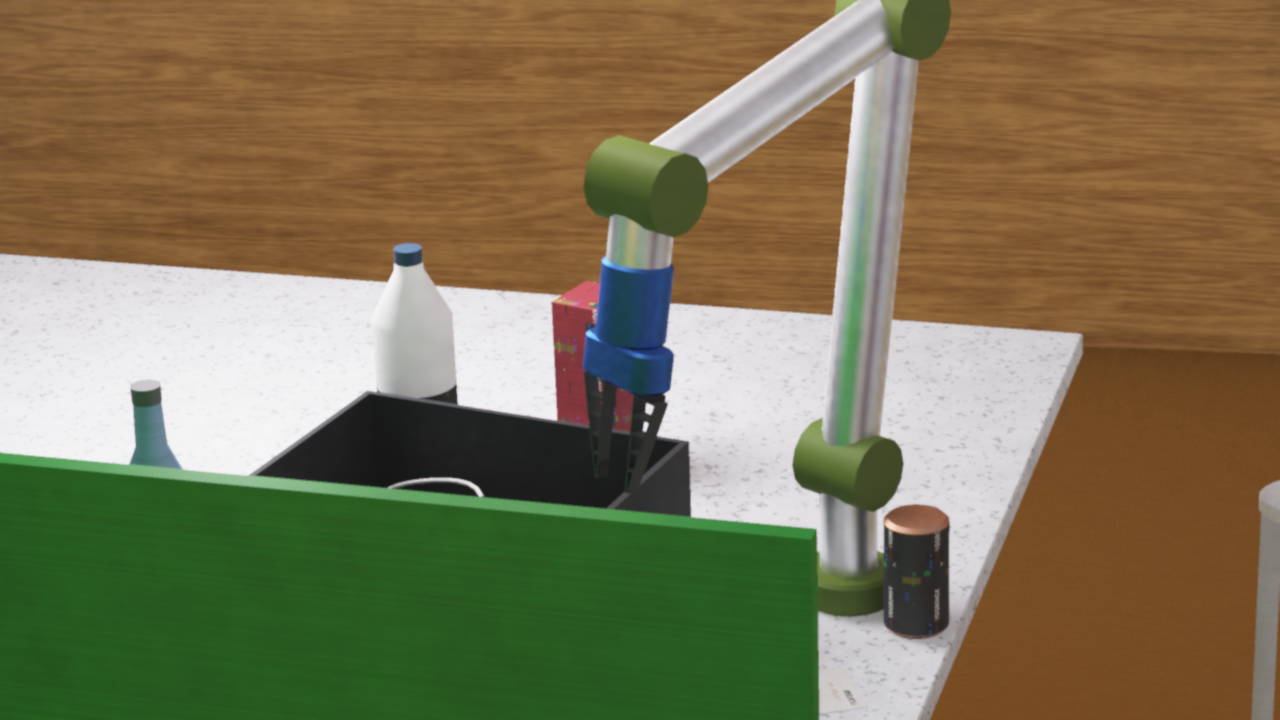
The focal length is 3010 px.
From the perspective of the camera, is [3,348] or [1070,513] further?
[1070,513]

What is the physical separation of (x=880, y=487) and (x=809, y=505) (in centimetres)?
29.3

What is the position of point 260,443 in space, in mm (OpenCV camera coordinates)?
(-445, 98, 3537)

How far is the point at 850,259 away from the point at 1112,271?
2.672m

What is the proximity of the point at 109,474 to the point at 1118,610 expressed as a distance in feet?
8.115

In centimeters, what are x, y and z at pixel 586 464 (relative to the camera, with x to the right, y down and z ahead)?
(-5.6, 10.9, 313.3)

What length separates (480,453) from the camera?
10.458 feet

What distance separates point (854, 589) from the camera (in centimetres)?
305.8

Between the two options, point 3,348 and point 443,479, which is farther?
point 3,348

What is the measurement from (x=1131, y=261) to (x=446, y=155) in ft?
4.275

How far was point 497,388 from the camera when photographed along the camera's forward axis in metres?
3.669

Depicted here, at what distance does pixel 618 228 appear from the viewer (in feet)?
8.924

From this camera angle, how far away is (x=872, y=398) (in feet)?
9.894

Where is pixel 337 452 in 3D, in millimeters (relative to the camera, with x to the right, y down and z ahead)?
(-319, 98, 3178)

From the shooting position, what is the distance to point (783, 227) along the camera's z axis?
5.659 meters

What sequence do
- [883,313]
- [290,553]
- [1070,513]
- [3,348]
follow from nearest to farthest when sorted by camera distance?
[290,553]
[883,313]
[3,348]
[1070,513]

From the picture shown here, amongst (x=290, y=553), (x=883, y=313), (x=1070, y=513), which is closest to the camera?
(x=290, y=553)

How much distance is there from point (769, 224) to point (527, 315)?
182.0 cm

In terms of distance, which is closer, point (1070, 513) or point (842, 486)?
point (842, 486)

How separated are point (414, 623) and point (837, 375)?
718mm

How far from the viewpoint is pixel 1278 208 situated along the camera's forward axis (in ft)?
17.922

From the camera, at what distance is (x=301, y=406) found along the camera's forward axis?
11.935ft

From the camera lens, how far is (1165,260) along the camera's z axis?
554.0cm
